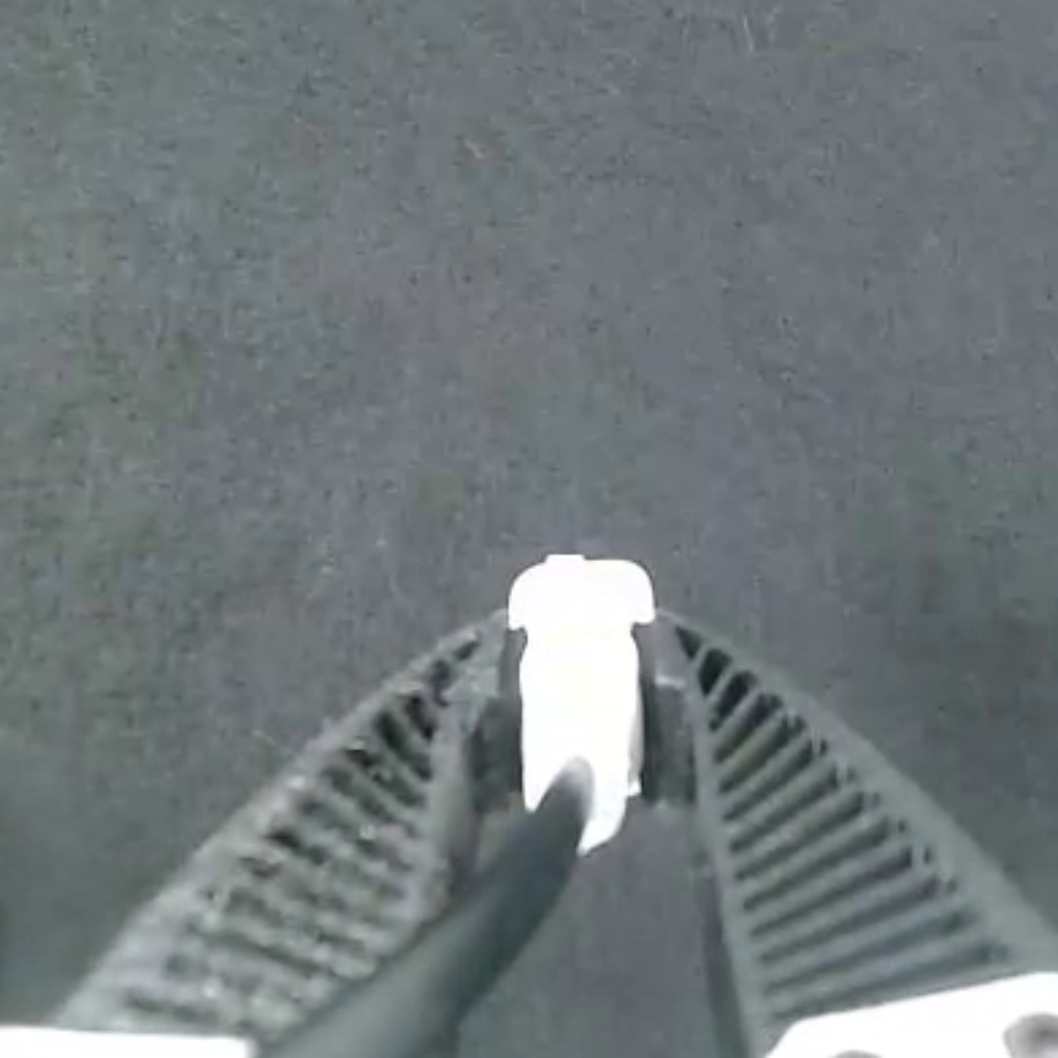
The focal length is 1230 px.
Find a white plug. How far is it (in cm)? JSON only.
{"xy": [583, 637], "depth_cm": 12.2}
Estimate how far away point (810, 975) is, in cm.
8.5
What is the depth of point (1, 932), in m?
0.20
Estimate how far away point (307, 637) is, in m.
0.21
